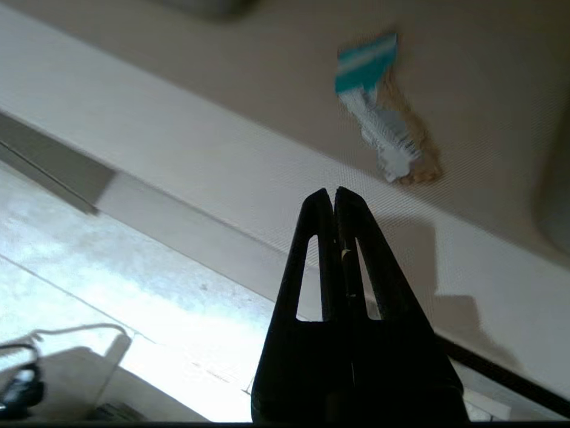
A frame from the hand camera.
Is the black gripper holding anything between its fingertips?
No, its fingertips are together with nothing visible between them.
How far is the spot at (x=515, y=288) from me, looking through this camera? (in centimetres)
24.1
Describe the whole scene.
A black two-fingered gripper points over the edge of a pale raised surface, where a crumpled piece of teal, white and tan material lies. Below the edge is a brightly lit light-coloured floor with a dark object and a cable at the lower left. Parts of blurry grey objects show at the top and right edges.
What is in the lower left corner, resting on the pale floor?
A black object with a cable
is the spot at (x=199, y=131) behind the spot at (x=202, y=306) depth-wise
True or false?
False.
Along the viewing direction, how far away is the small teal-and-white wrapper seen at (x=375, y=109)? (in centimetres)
27.1
